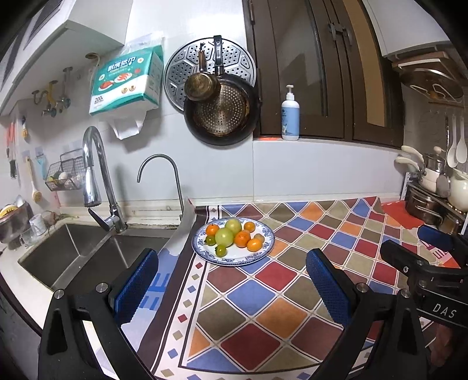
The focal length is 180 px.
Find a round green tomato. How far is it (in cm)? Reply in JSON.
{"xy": [225, 236], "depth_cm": 44.2}
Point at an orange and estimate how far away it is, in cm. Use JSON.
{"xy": [254, 244], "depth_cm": 42.5}
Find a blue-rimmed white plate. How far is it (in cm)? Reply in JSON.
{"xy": [237, 256], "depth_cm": 41.9}
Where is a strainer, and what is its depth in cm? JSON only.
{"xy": [225, 119], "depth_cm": 47.9}
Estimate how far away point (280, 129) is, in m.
0.586
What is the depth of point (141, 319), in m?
0.248
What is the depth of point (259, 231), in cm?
50.6
